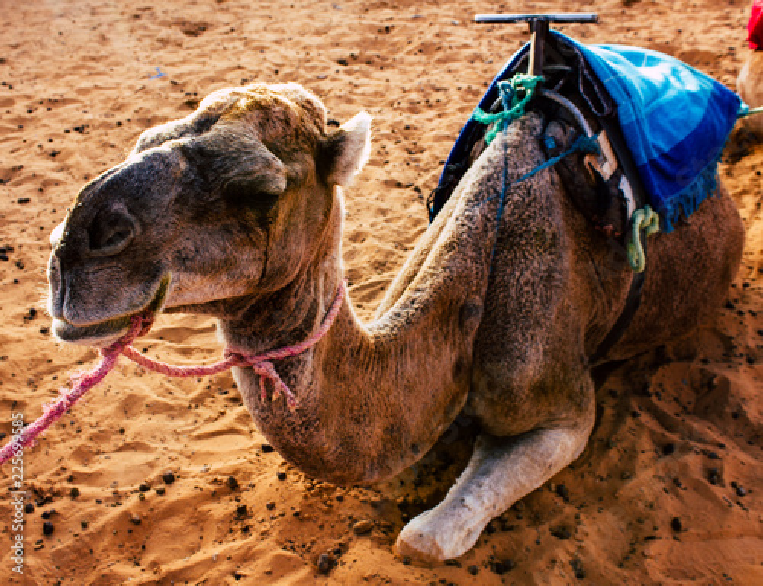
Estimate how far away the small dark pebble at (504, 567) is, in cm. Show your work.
Edges: (491, 568), (514, 565)
Physical size ≈ 10.1 cm
Apparent size = √((514 − 491)² + (568 − 565)²) = 23 px
Focal length ≈ 600 px
Distance from the camera = focal length × physical size ÷ apparent size = 600 × 10.1 ÷ 23 = 263.5 cm
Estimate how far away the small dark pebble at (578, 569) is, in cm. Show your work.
Edges: (573, 556), (582, 579)
Physical size ≈ 10.5 cm
Apparent size = √((582 − 573)² + (579 − 556)²) = 25 px
Distance from the camera = focal length × physical size ÷ apparent size = 600 × 10.5 ÷ 25 = 252.0 cm
